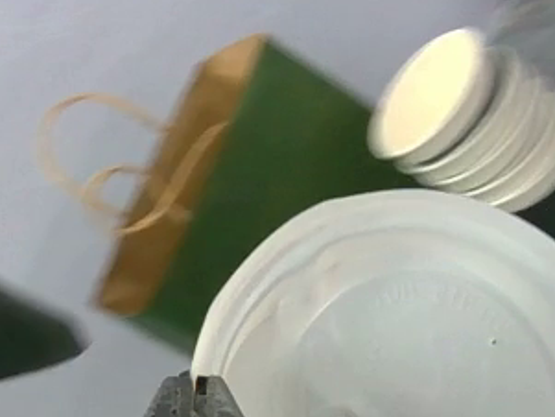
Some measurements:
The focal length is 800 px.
Operator: Give me the range from the camera to the spot at [179, 237].
Robot: roughly 515 mm
Operator: From where this photo was taken, how far away is the spot at [314, 139]?
Robot: roughly 564 mm
Operator: Find the depth of the spot at [54, 272].
Robot: roughly 803 mm
Operator: I'd like the distance from the camera to the spot at [76, 155].
Robot: roughly 789 mm
